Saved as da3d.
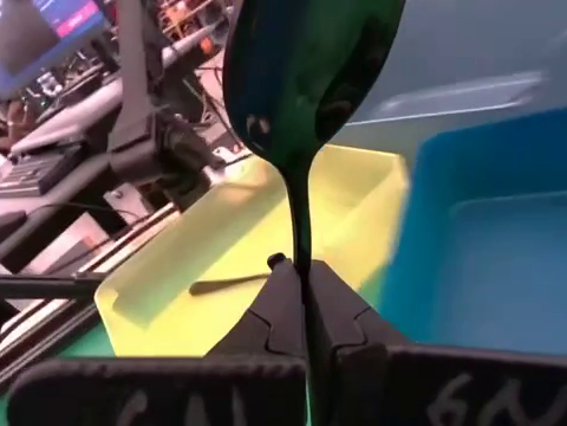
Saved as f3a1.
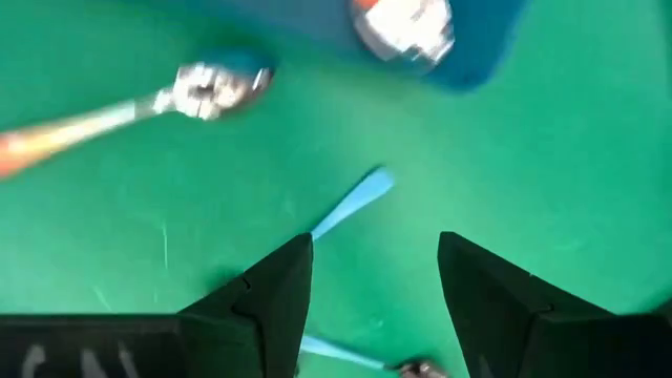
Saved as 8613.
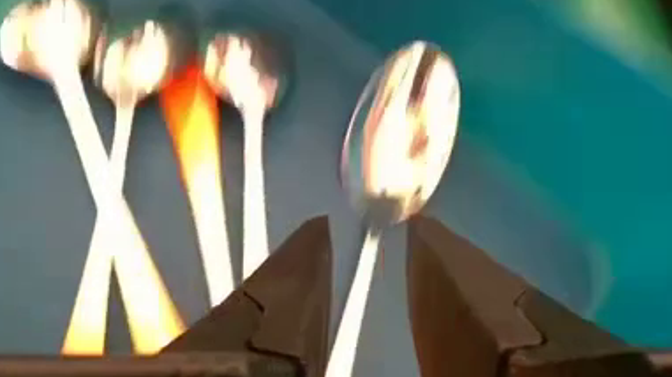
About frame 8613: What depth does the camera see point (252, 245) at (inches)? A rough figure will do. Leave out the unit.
7
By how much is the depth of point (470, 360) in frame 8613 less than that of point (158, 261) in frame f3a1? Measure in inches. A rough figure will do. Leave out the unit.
6
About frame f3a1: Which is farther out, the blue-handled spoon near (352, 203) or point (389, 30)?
blue-handled spoon near (352, 203)
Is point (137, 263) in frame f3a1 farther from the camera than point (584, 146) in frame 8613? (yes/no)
yes
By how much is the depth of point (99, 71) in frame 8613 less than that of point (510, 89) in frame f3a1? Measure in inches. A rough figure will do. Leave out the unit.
2
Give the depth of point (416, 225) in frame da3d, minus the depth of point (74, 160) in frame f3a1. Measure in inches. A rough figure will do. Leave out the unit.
3
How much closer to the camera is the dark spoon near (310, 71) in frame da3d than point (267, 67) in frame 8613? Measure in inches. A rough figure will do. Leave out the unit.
5
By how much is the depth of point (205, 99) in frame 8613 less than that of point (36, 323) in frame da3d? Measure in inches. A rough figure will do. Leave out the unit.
10
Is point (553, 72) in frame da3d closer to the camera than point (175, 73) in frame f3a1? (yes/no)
no
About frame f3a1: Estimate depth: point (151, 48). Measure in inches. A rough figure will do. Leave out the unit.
7
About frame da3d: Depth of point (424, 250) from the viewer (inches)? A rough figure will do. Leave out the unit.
11
